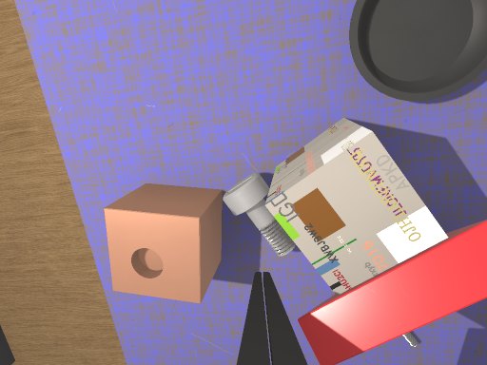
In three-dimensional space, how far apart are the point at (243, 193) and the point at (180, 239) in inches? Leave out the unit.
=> 1.9
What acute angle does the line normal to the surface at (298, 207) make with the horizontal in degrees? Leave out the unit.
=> 90
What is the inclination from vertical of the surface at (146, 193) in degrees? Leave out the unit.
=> 0
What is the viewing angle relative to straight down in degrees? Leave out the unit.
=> 19
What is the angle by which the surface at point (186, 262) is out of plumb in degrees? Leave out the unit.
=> 90
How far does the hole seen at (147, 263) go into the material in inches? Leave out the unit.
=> 0.4
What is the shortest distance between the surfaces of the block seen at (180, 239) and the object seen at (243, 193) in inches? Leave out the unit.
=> 0.2
